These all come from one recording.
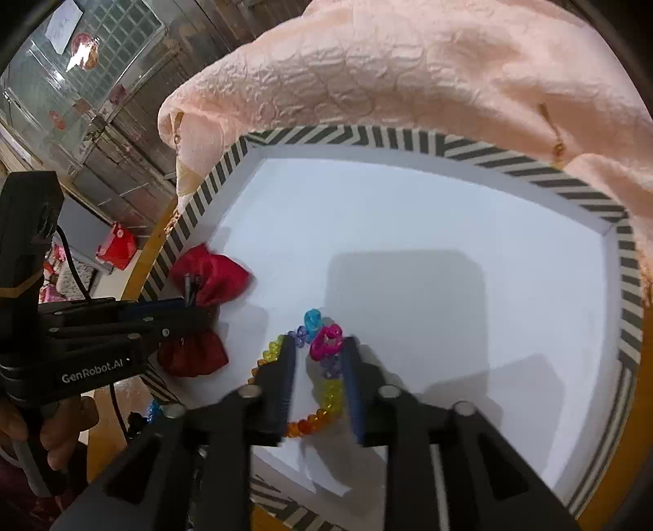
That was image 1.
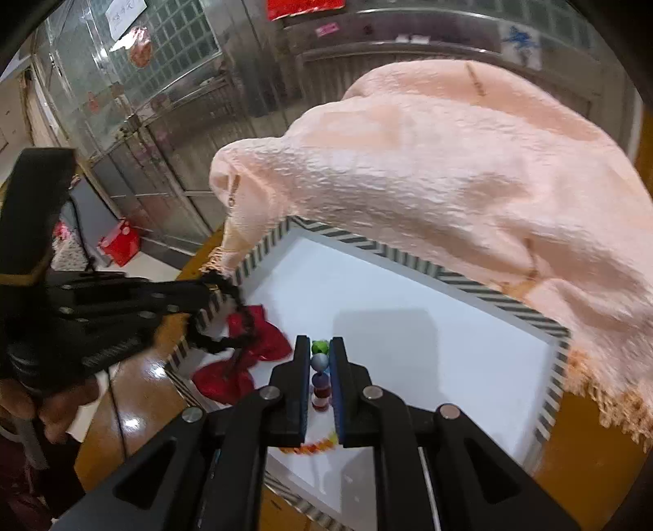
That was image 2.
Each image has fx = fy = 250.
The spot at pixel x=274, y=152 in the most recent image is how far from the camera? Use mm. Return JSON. {"value_mm": 254}
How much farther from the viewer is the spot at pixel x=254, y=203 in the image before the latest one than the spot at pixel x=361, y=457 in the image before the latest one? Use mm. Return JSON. {"value_mm": 103}
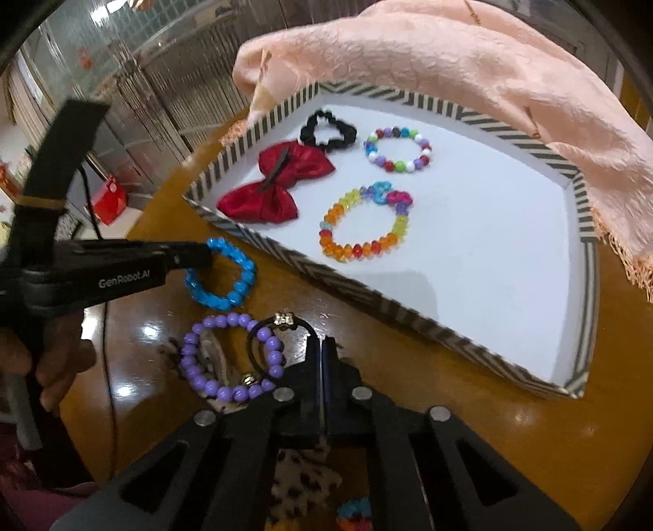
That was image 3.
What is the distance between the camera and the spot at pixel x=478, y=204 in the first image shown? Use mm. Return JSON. {"value_mm": 133}
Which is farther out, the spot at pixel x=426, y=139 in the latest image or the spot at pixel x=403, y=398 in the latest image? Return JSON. {"value": "spot at pixel x=426, y=139 in the latest image"}
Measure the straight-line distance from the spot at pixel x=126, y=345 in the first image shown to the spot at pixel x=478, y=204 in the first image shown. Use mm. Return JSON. {"value_mm": 210}
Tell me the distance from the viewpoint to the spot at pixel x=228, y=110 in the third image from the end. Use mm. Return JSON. {"value_mm": 211}
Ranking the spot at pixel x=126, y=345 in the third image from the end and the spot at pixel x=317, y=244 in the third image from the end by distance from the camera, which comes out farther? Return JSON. {"value": "spot at pixel x=317, y=244 in the third image from the end"}
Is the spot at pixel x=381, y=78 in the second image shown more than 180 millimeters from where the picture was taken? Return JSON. {"value": true}
